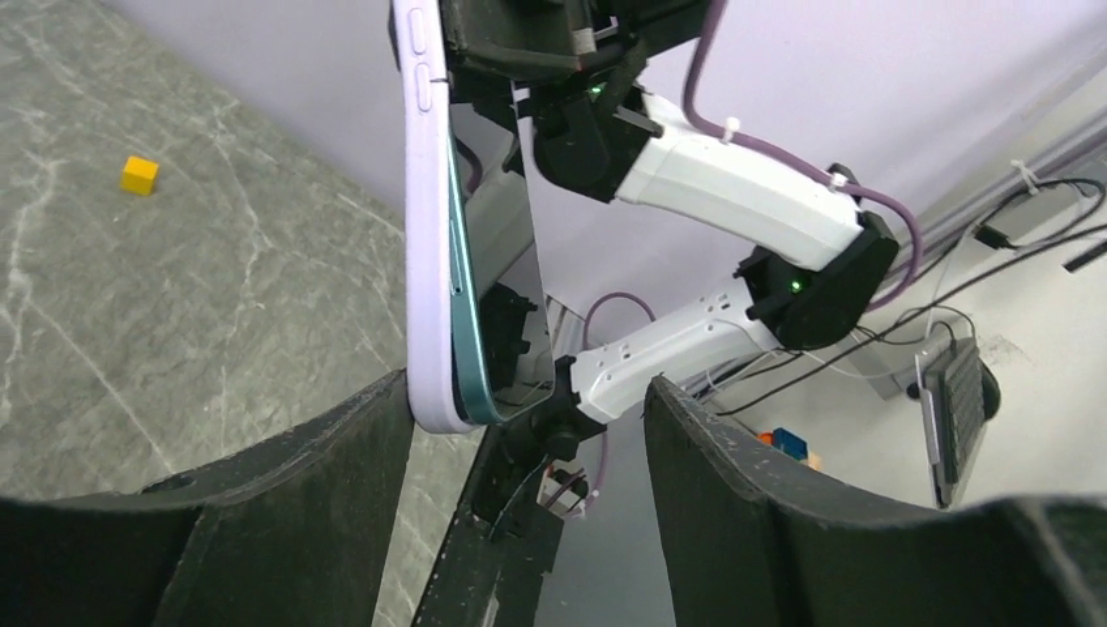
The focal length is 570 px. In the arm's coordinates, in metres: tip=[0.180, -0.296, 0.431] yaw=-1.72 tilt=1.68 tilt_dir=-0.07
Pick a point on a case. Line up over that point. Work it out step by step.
Case: at (423, 222)
Spot straight below the gripper: (508, 403)
Error right in the picture ≈ -0.042 m
Error up in the picture ≈ 0.020 m
Picture right, in the arm's axes = (cos(yaw), sin(yaw)) = (cos(-1.72), sin(-1.72)) = (-0.149, -0.989)
Picture up, in the arm's axes = (-sin(yaw), cos(yaw)) = (0.989, -0.149)
Move = error right · picture right + error up · picture up = -0.042 · (-0.149, -0.989) + 0.020 · (0.989, -0.149) = (0.026, 0.039) m
Target = tip + move = (0.180, -0.296) + (0.026, 0.039) = (0.206, -0.257) m
Length of the move = √(0.026² + 0.039²) = 0.047 m
Lined up before moving (within 0.02 m)? 0.047 ≥ 0.02, so no
